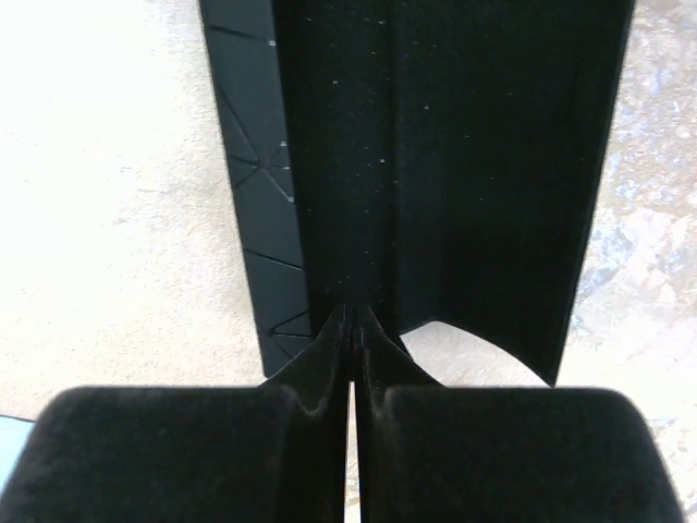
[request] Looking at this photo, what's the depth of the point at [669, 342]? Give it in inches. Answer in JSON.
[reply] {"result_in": 8.4}
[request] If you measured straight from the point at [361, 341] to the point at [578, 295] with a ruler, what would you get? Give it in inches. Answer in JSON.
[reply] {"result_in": 5.1}
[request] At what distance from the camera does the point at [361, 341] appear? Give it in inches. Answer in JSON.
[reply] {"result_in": 4.2}
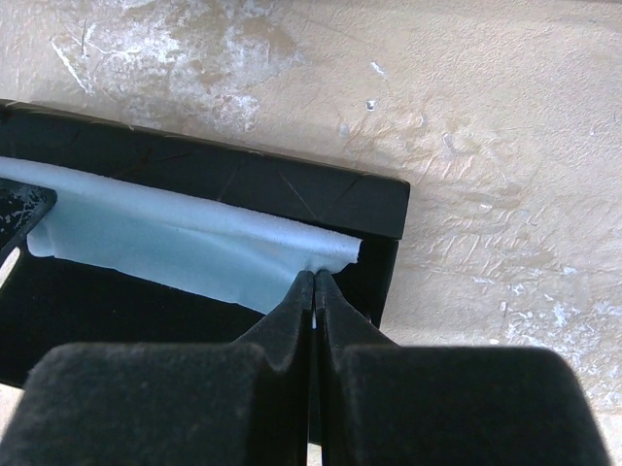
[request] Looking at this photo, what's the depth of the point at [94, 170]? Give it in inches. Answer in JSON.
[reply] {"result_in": 5.0}
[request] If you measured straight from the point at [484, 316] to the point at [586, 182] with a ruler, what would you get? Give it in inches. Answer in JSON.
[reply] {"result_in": 2.5}
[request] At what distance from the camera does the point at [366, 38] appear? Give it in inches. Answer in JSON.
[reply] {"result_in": 5.5}
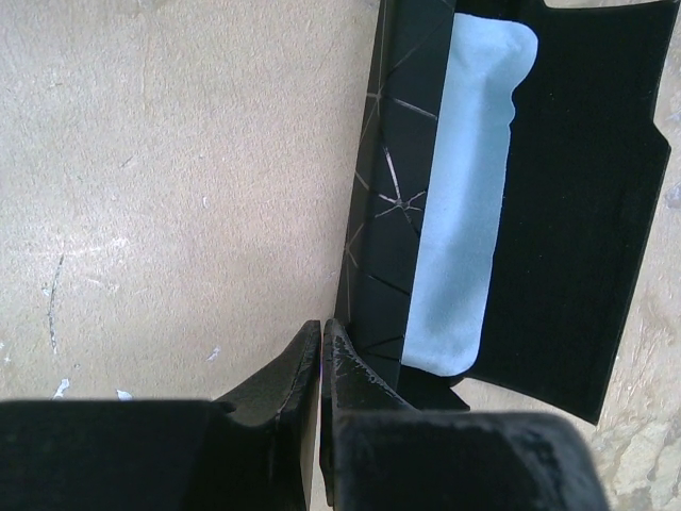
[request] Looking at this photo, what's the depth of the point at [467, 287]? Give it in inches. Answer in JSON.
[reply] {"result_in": 6.6}
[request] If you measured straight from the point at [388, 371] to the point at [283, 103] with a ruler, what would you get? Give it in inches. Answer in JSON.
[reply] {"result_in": 4.1}
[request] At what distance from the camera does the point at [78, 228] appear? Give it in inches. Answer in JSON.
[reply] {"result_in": 5.7}
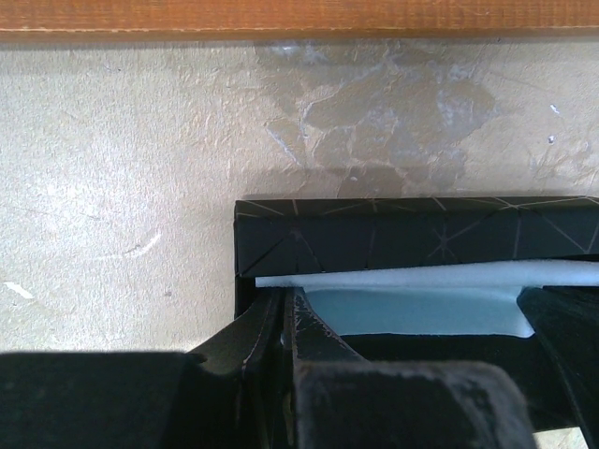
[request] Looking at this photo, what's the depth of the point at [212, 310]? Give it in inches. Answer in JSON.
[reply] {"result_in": 6.0}
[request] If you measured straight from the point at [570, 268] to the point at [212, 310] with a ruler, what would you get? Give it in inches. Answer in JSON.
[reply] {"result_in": 5.7}
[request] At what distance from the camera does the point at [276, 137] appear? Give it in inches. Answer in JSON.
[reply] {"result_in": 5.6}
